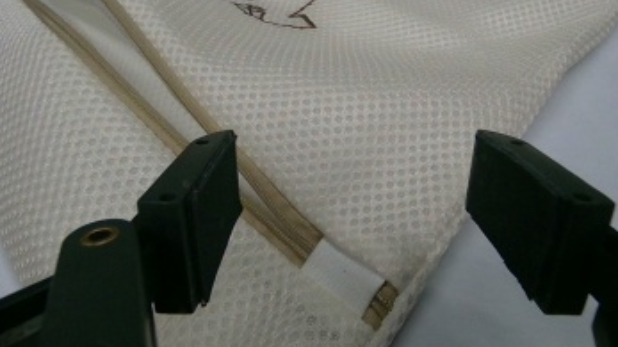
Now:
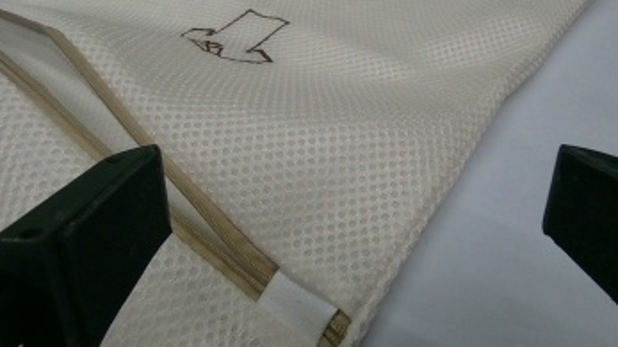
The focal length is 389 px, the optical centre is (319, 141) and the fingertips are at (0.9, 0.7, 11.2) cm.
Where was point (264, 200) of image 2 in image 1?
[310, 166]
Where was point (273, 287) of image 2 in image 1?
[317, 255]
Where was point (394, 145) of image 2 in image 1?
[447, 114]
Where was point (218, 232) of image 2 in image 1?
[262, 197]
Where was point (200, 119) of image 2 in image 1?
[246, 81]
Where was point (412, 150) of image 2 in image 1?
[466, 121]
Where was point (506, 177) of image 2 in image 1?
[566, 152]
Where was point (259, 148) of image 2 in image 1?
[306, 113]
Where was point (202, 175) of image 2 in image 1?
[247, 138]
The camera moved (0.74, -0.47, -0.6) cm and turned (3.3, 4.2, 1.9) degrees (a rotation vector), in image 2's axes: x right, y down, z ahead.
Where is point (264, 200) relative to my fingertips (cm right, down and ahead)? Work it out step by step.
Match in image 1: (310, 166)
Lens distortion: small
Corrected for the turn = (310, 166) rotated by (-3.3, -4.2, -1.9) degrees = (282, 190)
Disparity in x = 282 - 264 = 18 px
Pixels from centre = 282 - 319 = -37 px
Depth = (focal length · move right - pixels from centre · move ahead) / disparity = (389 · 0.74 - (-37) · (-0.6)) / 18 = (287.86 - 22.2) / 18 = 265.66 / 18 = 14.8 cm
Right of the camera = (x - centre x) · depth / focal length = (264 - 319) · 14.8 / 389 = -2.1 cm
Down from the camera = (y - centre y) · depth / focal length = (200 - 141) · 14.8 / 389 = 2.2 cm
From the fingertips = (right, down, depth) - fingertips = (-2.1, 2.2, 14.8) - (0.9, 0.7, 11.2) = (-3.0, 1.5, 3.6) cm
If I closed now, would that point be between the fingertips? no
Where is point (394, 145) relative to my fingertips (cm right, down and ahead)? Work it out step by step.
Match in image 1: (447, 114)
Lens distortion: small
Corrected for the turn = (447, 114) rotated by (-3.3, -4.2, -1.9) degrees = (415, 133)
Disparity in x = 415 - 394 = 21 px
Pixels from centre = 415 - 319 = 96 px
Depth = (focal length · move right - pixels from centre · move ahead) / disparity = (389 · 0.74 - 96 · (-0.6)) / 21 = (287.86 - (-57.6)) / 21 = 345.46 / 21 = 16.5 cm
Right of the camera = (x - centre x) · depth / focal length = (394 - 319) · 16.5 / 389 = 3.2 cm
Down from the camera = (y - centre y) · depth / focal length = (145 - 141) · 16.5 / 389 = 0.2 cm
From the fingertips = (right, down, depth) - fingertips = (3.2, 0.2, 16.5) - (0.9, 0.7, 11.2) = (2.3, -0.5, 5.3) cm
If I closed now, would that point be between the fingertips? no
